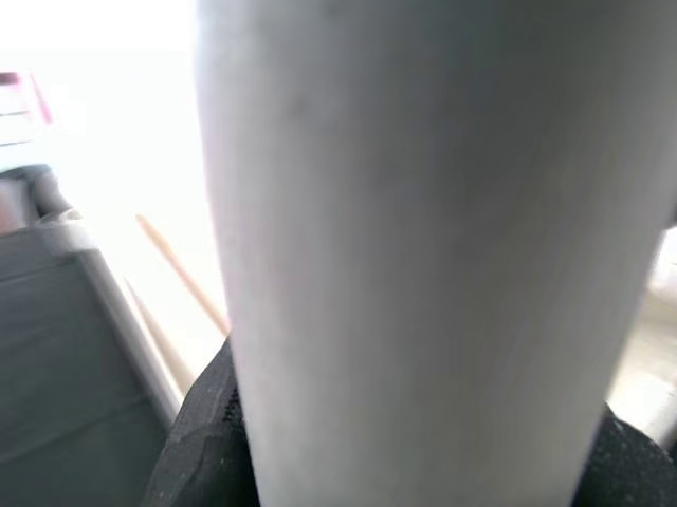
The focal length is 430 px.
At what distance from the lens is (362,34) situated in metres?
0.038

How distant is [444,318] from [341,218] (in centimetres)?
1.6

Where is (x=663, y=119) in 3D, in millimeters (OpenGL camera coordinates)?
(33, 13, -44)

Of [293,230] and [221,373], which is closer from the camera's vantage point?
[293,230]

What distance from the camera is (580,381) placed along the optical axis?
0.183 feet

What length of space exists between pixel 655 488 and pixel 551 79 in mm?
58

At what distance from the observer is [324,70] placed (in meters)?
0.040

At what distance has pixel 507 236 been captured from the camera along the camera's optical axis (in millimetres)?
44

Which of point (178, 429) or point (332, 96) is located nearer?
point (332, 96)

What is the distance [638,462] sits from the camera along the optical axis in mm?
62

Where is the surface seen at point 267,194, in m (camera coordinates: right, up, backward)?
(-0.008, 0.006, -0.047)

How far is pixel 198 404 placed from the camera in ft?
0.215

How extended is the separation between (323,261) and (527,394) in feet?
0.101

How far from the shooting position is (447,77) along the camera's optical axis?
0.127 ft

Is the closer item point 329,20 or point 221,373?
point 329,20

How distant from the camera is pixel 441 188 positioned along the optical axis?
0.042 meters

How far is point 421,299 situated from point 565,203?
18 mm

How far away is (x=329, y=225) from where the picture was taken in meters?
0.045

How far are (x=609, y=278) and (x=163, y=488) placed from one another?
62 millimetres

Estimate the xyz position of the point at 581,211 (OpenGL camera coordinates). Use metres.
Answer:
(0.025, 0.004, -0.044)
